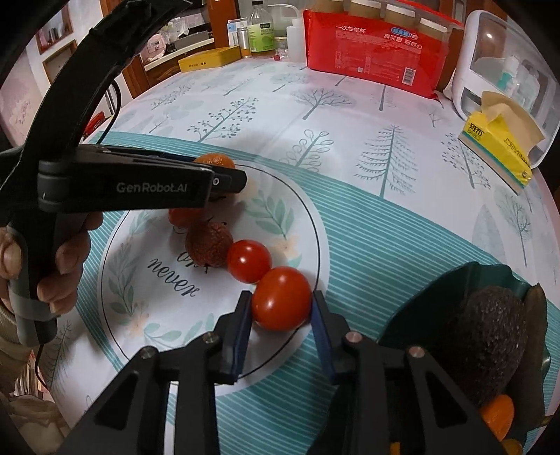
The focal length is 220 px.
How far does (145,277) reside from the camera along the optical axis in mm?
142

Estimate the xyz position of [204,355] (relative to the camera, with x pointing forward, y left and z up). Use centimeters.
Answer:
(6.5, 2.7, -4.1)

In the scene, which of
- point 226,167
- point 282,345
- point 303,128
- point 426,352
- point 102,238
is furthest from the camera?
point 303,128

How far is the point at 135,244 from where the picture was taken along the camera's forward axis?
0.16 m

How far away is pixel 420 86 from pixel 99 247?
57.6 centimetres

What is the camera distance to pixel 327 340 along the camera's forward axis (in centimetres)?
7.9

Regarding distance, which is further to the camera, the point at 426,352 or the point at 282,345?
the point at 282,345

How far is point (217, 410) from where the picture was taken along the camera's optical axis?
0.10 m

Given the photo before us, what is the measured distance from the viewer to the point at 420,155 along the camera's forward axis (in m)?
0.19

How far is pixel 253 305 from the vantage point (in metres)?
0.11

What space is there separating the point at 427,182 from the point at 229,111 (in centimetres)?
26.7

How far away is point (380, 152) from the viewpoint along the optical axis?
19.5 centimetres

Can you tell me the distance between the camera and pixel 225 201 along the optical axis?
6.77 inches

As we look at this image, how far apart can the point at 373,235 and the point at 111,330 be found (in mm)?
220

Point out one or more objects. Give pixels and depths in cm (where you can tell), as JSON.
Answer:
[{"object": "dark green bowl", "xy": [438, 291], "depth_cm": 9.8}, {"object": "brown lychee", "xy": [208, 244], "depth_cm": 12.1}, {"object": "smaller tomato", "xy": [249, 261], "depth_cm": 12.1}, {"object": "avocado", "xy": [488, 336]}, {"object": "big tomato", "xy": [281, 298], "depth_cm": 10.4}]

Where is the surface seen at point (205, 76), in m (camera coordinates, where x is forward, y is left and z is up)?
(0.385, 0.186, 0.401)

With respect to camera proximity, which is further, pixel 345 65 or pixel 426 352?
pixel 345 65

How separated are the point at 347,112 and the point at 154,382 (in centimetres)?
31.8
